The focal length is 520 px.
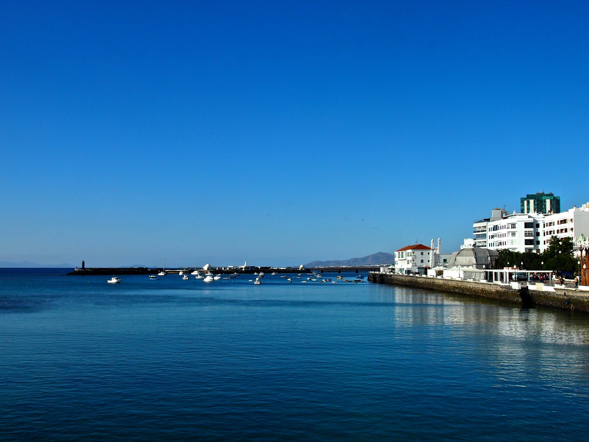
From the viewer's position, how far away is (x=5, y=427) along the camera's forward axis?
64.0ft

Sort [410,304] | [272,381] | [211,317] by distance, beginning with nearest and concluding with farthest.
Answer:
[272,381]
[211,317]
[410,304]

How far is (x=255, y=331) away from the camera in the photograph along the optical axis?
44735 mm

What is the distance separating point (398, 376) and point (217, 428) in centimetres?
1155

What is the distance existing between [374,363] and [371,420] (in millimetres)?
10535

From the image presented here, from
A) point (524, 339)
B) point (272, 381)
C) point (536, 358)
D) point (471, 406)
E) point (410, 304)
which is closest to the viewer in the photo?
point (471, 406)

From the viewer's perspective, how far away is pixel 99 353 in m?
34.2

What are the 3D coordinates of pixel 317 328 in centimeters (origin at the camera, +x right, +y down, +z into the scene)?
(210, 971, 4676)

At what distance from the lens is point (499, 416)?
67.4 feet

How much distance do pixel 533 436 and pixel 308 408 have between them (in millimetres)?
8577

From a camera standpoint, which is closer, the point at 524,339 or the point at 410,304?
the point at 524,339

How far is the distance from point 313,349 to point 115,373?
13175 millimetres

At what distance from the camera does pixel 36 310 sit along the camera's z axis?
66822mm

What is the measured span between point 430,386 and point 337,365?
20.9 feet

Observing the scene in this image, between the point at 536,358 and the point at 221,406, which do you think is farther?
the point at 536,358

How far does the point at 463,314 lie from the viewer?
60.7 m

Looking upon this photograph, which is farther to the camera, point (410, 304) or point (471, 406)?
point (410, 304)

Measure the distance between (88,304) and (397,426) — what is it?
68295 millimetres

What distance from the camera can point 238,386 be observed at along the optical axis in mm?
25240

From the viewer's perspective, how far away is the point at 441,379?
26649 mm

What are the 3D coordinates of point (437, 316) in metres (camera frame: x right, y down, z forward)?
(16.16, 10.79, 58.41)

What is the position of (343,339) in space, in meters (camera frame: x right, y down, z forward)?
(3.76, 9.17, 40.23)

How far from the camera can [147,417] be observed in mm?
20531
